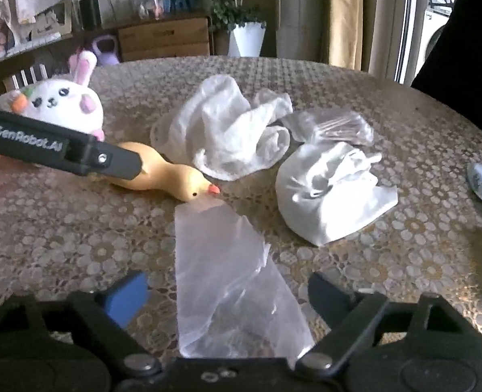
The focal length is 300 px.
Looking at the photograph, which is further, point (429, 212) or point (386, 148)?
point (386, 148)

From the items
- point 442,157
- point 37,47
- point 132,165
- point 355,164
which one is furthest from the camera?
point 37,47

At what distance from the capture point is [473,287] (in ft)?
0.56

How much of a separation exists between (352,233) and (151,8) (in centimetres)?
176.8

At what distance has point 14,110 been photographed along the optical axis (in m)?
0.26

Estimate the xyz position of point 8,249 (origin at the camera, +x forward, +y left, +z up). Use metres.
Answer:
(0.202, 0.203, -0.045)

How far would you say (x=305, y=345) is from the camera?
0.15 meters

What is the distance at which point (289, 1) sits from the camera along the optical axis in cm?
140.4

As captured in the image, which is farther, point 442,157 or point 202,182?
point 442,157

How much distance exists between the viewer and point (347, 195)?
0.717 ft

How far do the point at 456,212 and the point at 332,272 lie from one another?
15.6 centimetres

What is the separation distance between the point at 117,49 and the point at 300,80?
1.46 metres

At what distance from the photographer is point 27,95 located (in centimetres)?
26.2

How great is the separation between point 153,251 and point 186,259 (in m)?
0.03

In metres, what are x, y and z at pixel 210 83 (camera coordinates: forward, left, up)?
(0.309, 0.032, 0.122)

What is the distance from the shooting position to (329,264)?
0.646ft

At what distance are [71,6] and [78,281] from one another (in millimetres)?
2068

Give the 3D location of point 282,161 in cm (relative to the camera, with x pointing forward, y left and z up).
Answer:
(28.9, -4.0, 3.4)

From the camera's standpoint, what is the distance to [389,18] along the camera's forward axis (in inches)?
46.93

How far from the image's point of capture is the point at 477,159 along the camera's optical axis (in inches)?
12.16

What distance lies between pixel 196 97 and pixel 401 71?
1.51m

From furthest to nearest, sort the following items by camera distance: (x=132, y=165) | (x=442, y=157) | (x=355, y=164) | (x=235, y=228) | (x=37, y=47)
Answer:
(x=37, y=47), (x=442, y=157), (x=355, y=164), (x=235, y=228), (x=132, y=165)

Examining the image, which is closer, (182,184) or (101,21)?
(182,184)
